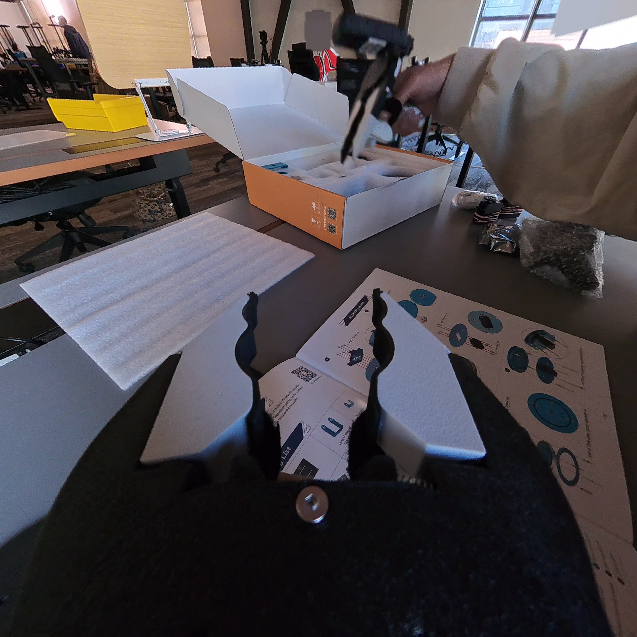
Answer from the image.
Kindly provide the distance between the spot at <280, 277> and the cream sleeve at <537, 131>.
41.3 cm
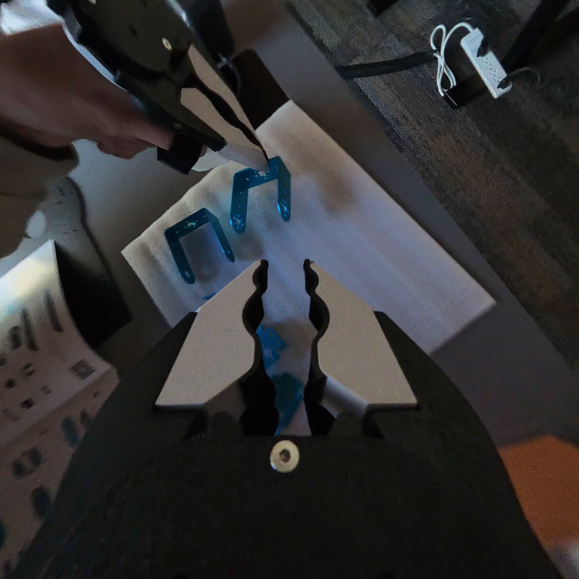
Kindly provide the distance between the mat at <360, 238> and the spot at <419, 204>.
7.1 cm
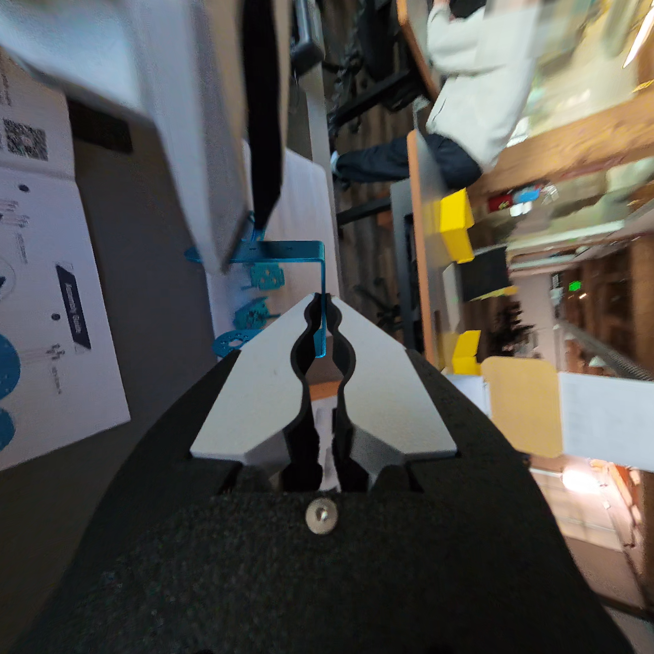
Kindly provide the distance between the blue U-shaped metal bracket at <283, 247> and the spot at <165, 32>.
7.6 cm
